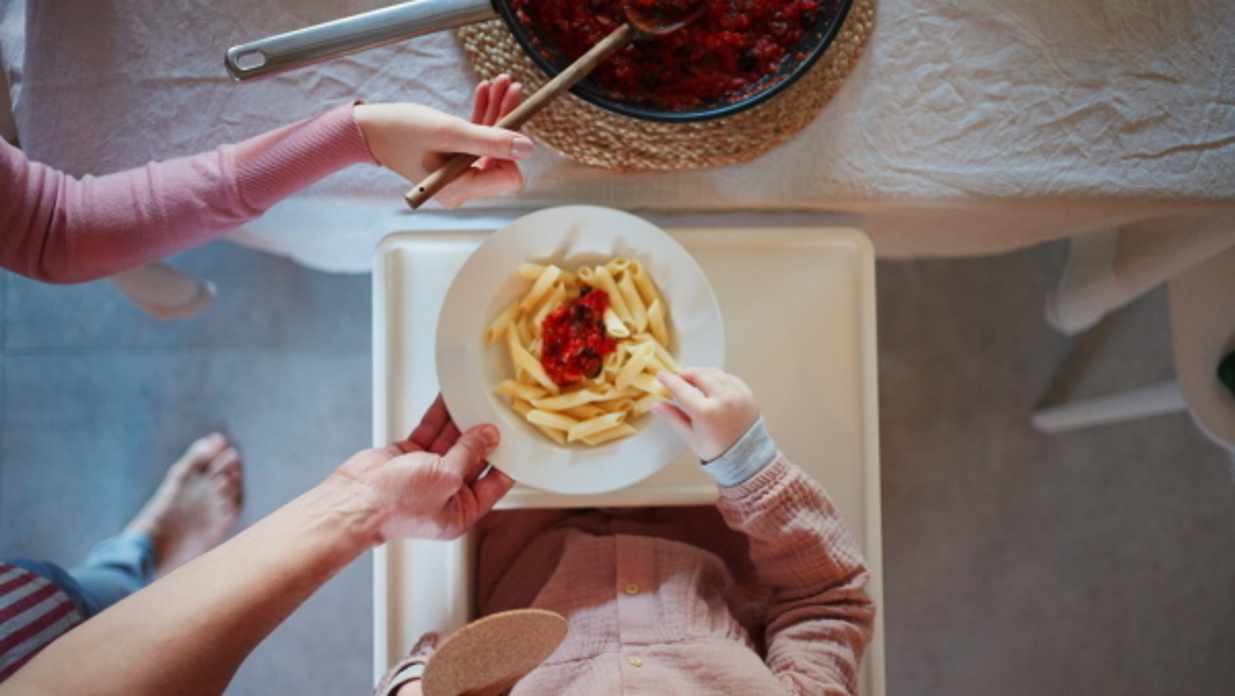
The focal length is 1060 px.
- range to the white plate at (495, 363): 0.864 m
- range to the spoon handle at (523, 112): 0.833 m
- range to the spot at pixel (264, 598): 0.764 m
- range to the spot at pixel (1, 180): 0.852 m
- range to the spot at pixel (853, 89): 0.918 m
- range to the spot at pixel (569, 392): 0.856 m
